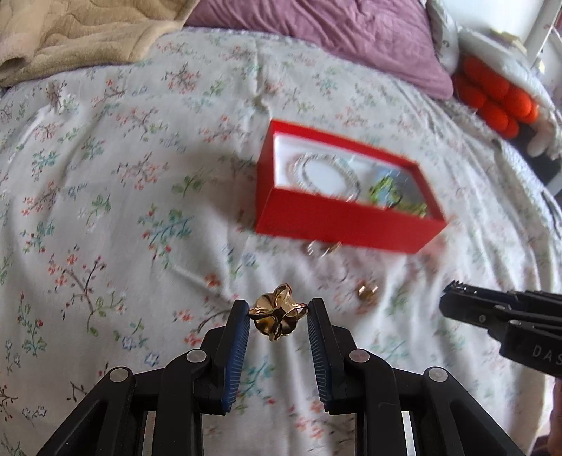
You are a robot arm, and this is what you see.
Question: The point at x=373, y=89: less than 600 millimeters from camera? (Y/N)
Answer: Y.

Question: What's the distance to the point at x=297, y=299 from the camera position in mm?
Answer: About 188 millimeters.

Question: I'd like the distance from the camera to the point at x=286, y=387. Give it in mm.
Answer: The point at x=286, y=387 sits about 147 millimeters away.

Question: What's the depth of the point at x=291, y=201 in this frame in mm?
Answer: Close to 181 millimeters.

